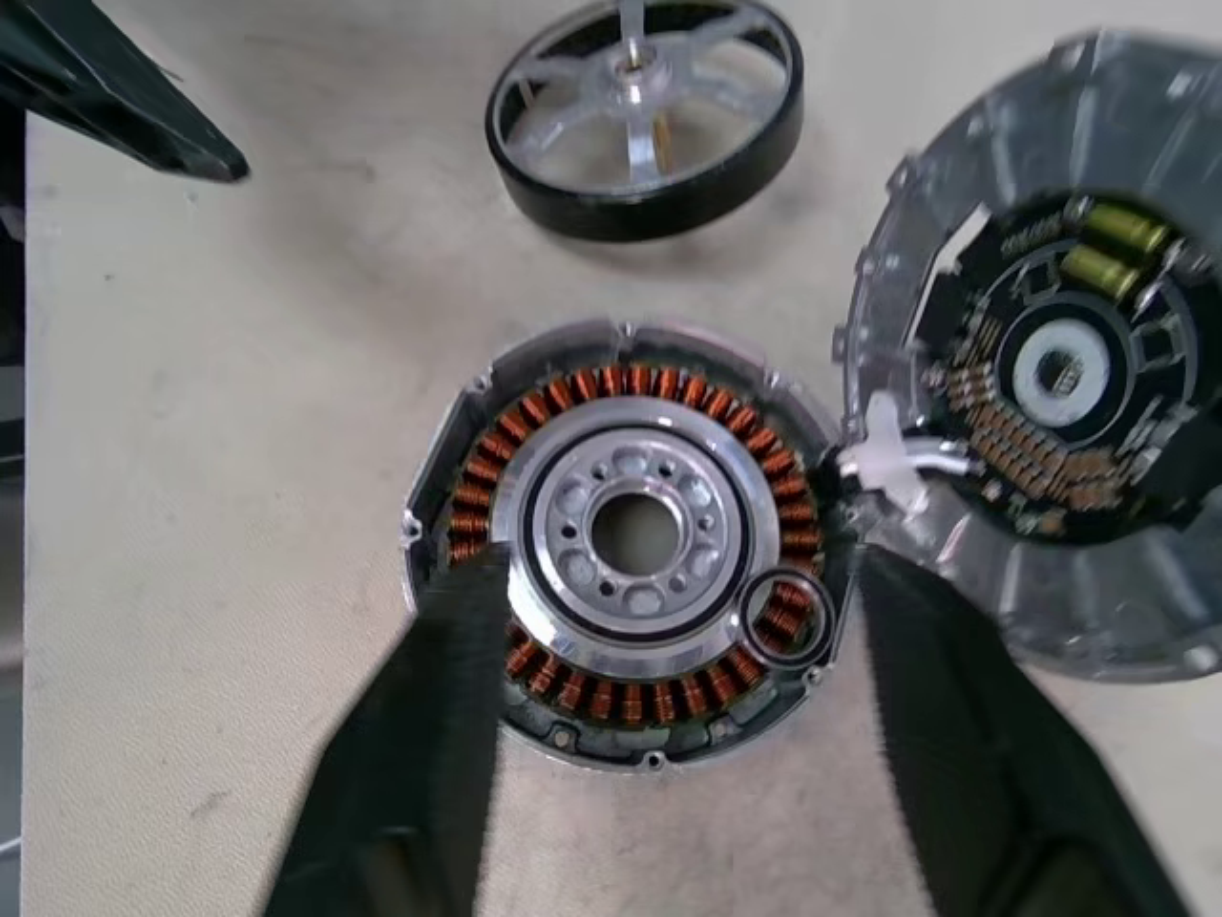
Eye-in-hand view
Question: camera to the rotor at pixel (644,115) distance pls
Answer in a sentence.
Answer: The rotor at pixel (644,115) is at a depth of 18.3 centimetres.

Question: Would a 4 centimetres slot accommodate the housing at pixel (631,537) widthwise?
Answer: No

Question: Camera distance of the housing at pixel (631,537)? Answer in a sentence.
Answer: Seen from the camera, the housing at pixel (631,537) lies at a depth of 15.4 centimetres.

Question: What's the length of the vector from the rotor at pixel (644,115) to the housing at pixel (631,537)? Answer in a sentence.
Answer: The estimated distance from the housing at pixel (631,537) to the rotor at pixel (644,115) is 10.3 centimetres.

